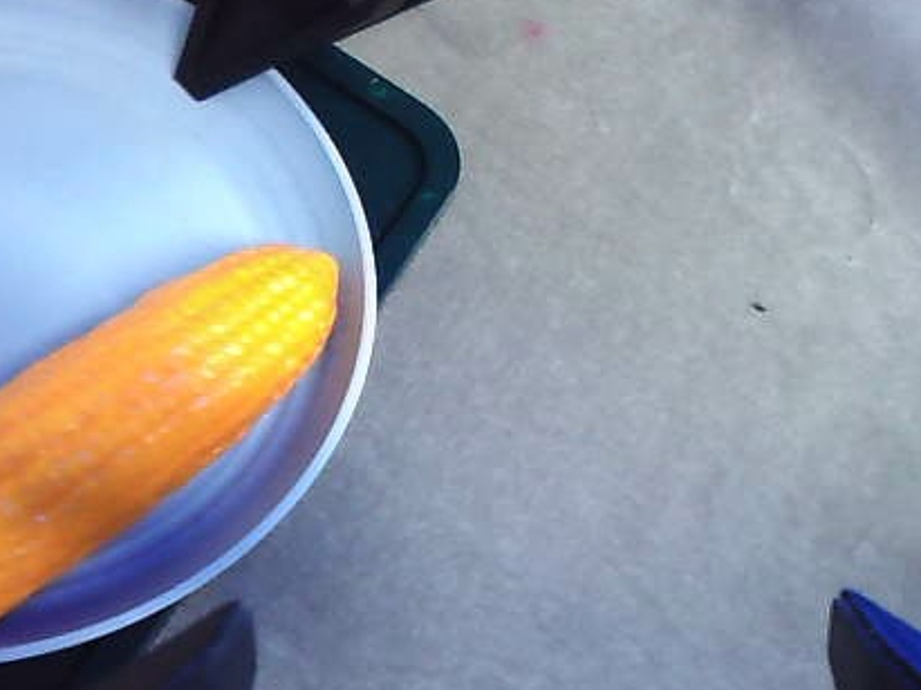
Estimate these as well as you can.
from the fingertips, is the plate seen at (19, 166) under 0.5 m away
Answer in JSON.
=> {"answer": true}
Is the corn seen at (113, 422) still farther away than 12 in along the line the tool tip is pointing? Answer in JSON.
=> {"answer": false}
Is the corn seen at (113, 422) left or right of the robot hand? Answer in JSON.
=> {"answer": "left"}
